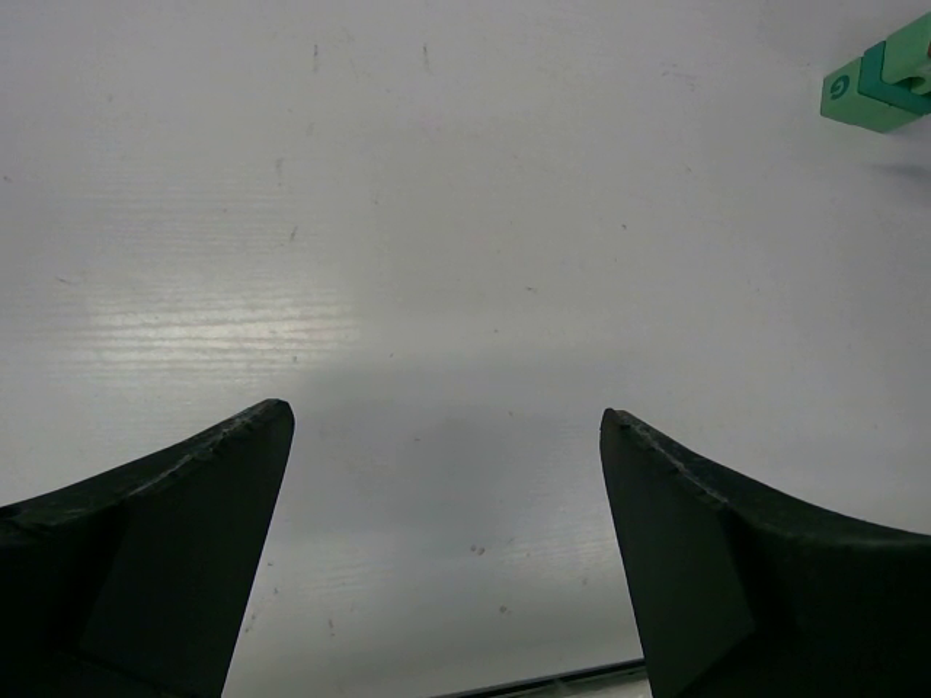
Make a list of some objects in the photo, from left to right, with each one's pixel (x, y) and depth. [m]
green plastic block: [842, 101], 0.393 m
green plastic block: [872, 85], 0.374 m

